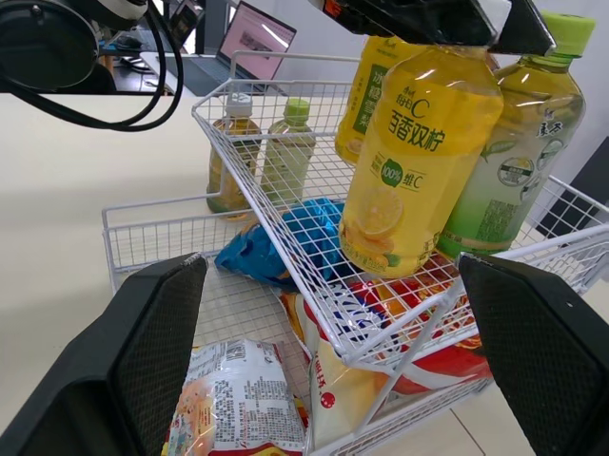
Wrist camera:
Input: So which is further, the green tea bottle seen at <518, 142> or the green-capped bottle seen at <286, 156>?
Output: green-capped bottle
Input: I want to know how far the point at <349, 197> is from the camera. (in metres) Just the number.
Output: 0.229
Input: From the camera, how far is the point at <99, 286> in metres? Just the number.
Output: 0.354
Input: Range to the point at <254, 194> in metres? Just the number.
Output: 0.247
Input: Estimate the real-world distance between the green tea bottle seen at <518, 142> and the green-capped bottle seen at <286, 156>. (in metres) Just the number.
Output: 0.268
